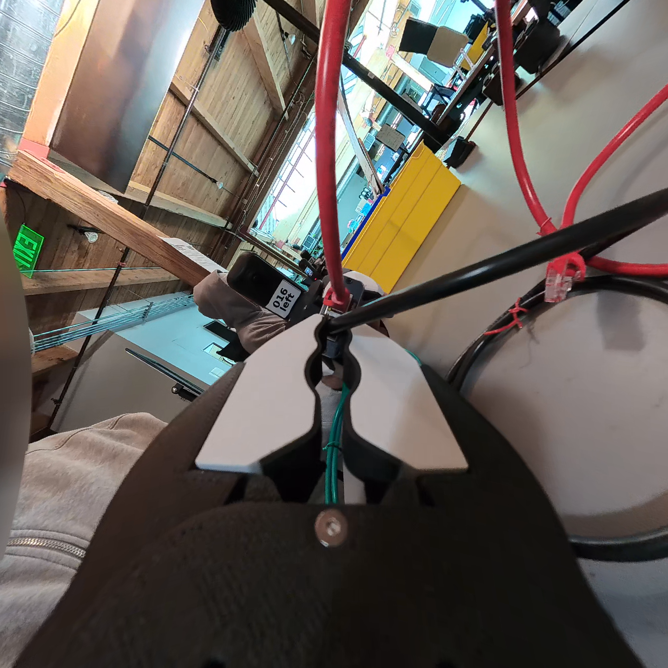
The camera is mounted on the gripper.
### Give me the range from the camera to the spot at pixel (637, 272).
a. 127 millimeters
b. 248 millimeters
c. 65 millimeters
a. 127 millimeters

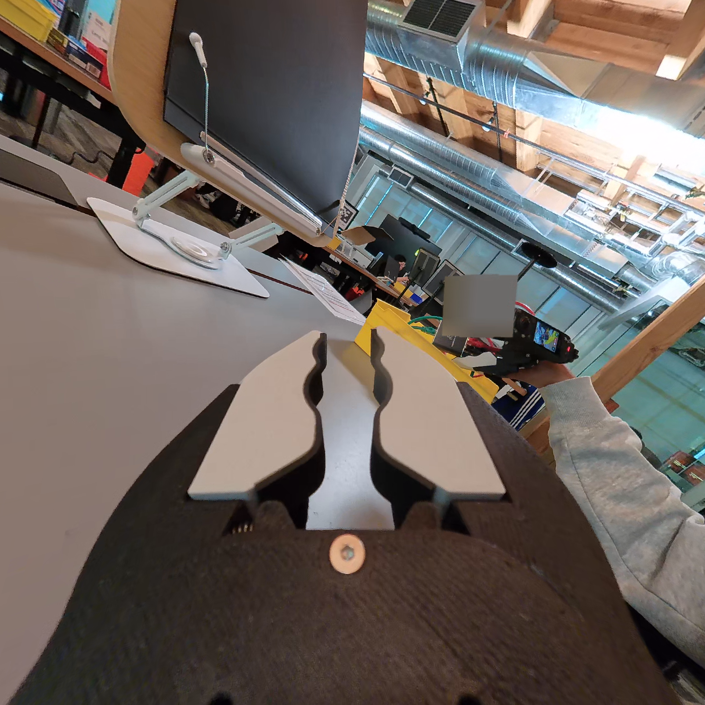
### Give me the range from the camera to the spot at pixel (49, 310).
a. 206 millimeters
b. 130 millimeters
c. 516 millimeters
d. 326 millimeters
a. 206 millimeters

